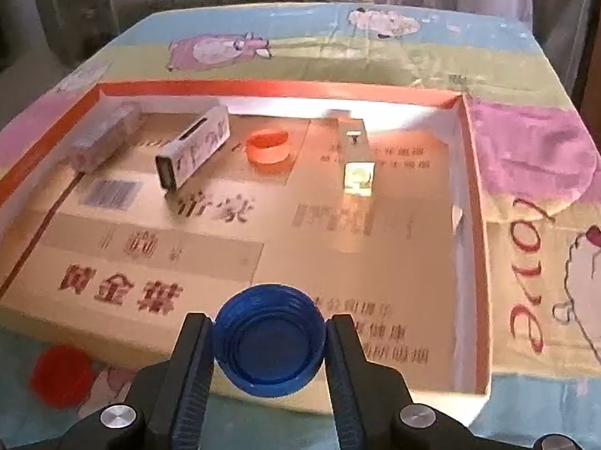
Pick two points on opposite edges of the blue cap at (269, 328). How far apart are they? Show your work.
True size: about 3.0 cm
Edges: (269, 284), (269, 397)
Apparent size = 397 - 284 = 113 px
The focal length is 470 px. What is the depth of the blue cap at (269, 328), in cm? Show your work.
Distance = focal length * true size / apparent size = 470 * 3.0 / 113 = 12.5 cm
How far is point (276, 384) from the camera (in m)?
0.114
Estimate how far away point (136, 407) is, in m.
0.083
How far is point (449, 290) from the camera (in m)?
0.218
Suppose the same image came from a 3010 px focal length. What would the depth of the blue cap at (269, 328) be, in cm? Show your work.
Distance = focal length * true size / apparent size = 3010 * 3.0 / 113 = 79.9 cm
